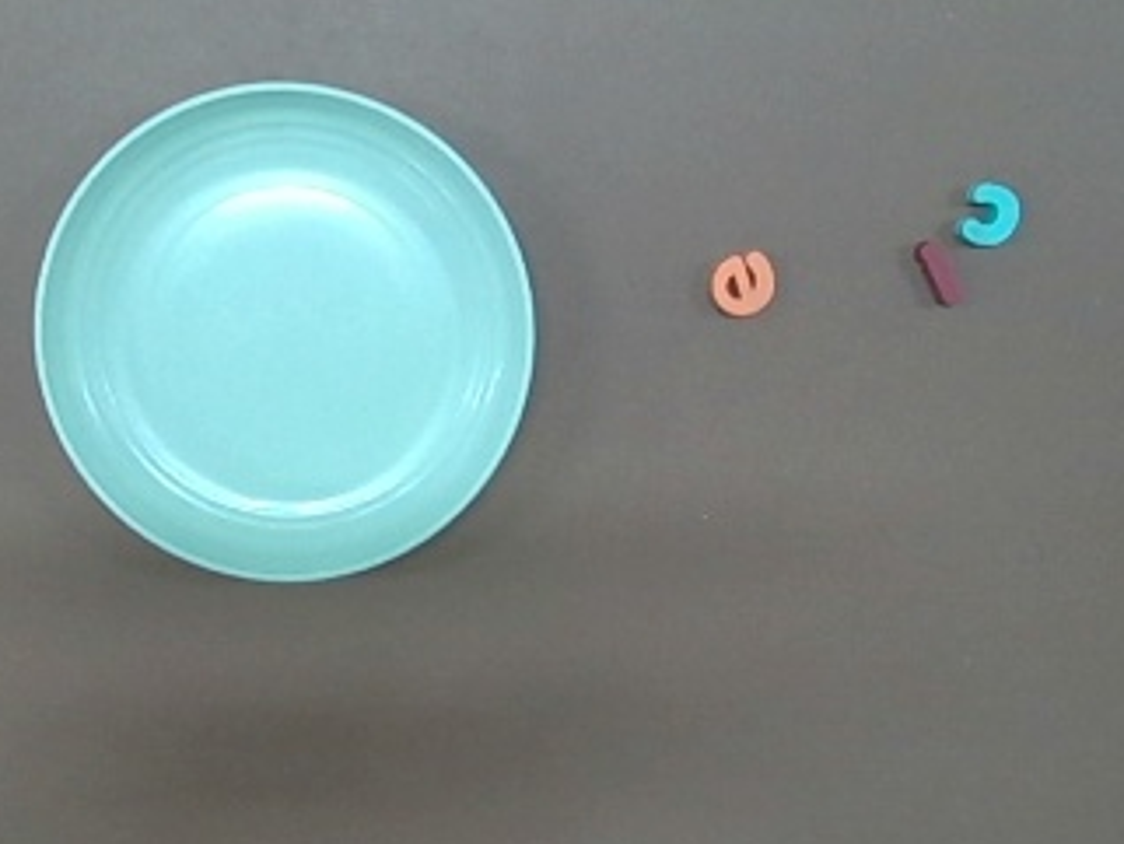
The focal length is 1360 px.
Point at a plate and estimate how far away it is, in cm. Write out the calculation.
Position in the image: (285, 288)
Edges: (36, 332), (533, 332)
Apparent size = 533 - 36 = 497 px
Physical size ~ 19.7 cm
Depth = focal length * physical size / apparent size = 1360 * 19.7 / 497 = 53.9 cm
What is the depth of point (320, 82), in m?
0.542
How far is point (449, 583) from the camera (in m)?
0.584
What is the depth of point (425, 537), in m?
0.555
